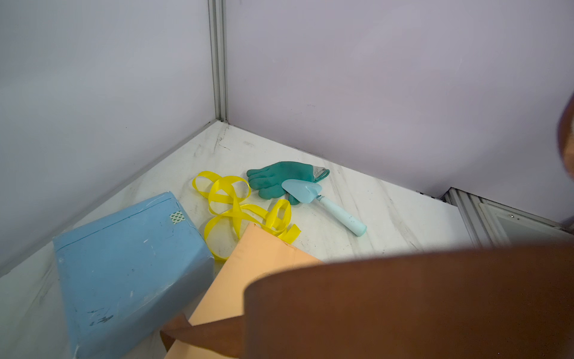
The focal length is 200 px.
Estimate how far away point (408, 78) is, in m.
0.464
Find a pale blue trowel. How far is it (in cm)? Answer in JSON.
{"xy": [323, 202], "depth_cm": 42.5}
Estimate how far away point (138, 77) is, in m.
0.393
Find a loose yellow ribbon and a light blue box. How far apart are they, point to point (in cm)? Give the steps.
Loose yellow ribbon: pixel (236, 211), depth ~ 38.1 cm
Light blue box: pixel (130, 267), depth ~ 22.6 cm
Gap across the image ~ 9.1 cm
Depth gap = 38.1 - 22.6 = 15.5 cm
Straight-line distance = sqrt(gap across the image**2 + depth gap**2) = sqrt(9.1**2 + 15.5**2) = 18.0 cm
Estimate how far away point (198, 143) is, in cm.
53.9
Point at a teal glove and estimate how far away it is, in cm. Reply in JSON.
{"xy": [279, 178], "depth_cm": 47.7}
